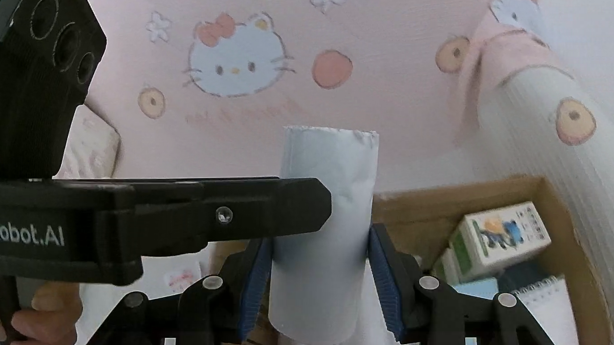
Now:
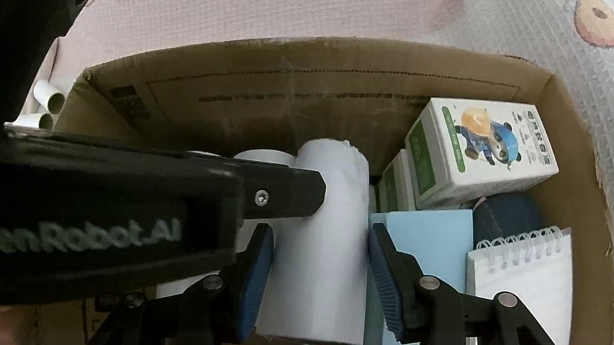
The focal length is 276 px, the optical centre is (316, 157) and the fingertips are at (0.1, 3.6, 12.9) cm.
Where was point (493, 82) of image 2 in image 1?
[502, 196]
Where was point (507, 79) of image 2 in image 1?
[512, 190]
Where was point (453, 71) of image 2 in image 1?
[476, 197]
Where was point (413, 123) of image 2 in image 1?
[453, 232]
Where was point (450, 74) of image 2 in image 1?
[474, 198]
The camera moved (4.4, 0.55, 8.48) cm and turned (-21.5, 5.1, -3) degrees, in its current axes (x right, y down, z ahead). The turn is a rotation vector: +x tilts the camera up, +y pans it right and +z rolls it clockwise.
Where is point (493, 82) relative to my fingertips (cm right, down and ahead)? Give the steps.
Match in image 1: (502, 196)
Lens distortion: too large to triangulate
Depth ≈ 12.6 cm
Right of the camera ≈ 9.8 cm
Down from the camera ≈ -4.2 cm
Offset = (right, down, depth) - fingertips = (9.8, -4.2, 12.6) - (0.1, 3.6, 12.9) = (9.7, -7.8, -0.3) cm
Is that point where the fingertips would close? no
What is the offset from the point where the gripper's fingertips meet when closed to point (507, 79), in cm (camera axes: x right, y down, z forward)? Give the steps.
Match in image 1: (512, 190)
Lens distortion: too large to triangulate
Depth ≈ 12.3 cm
Right of the camera ≈ 10.8 cm
Down from the camera ≈ -4.4 cm
Offset = (right, down, depth) - fingertips = (10.8, -4.4, 12.3) - (0.1, 3.6, 12.9) = (10.7, -8.0, -0.6) cm
Is that point where the fingertips would close? no
